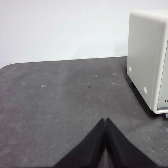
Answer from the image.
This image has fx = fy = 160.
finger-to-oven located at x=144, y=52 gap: 24.4 centimetres.
